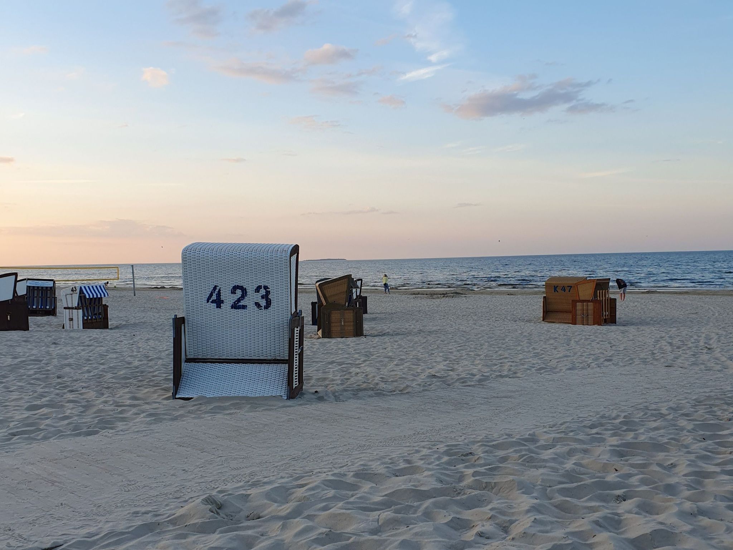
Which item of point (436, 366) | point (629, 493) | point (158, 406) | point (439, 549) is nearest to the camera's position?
point (439, 549)

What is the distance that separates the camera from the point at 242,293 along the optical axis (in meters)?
6.44

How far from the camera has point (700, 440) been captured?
4.53 meters

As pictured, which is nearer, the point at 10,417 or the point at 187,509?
the point at 187,509

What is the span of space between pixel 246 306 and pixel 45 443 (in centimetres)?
244

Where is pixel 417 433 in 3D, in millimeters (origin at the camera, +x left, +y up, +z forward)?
(-413, -1295, 4781)

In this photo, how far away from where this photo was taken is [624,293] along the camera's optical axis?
73.9ft

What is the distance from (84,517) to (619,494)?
299 cm

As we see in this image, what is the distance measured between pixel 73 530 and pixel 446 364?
6039 millimetres

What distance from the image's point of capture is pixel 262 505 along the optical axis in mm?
3213

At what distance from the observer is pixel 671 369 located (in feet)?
26.0

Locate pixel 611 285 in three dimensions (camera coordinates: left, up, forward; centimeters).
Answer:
(-1823, -81, 4359)

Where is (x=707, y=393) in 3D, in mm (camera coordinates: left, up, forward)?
(-3582, -1250, 6156)

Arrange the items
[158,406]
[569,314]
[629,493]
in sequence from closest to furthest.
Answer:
[629,493] → [158,406] → [569,314]

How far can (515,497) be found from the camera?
11.0 feet

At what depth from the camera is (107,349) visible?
990cm

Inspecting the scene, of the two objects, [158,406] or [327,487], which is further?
[158,406]

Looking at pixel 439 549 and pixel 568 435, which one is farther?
pixel 568 435

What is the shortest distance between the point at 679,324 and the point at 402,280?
45.4m

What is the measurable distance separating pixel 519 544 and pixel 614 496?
95cm

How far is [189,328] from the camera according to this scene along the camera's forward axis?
6473mm

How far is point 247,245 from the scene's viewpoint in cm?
662

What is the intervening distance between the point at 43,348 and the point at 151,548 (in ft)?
27.4
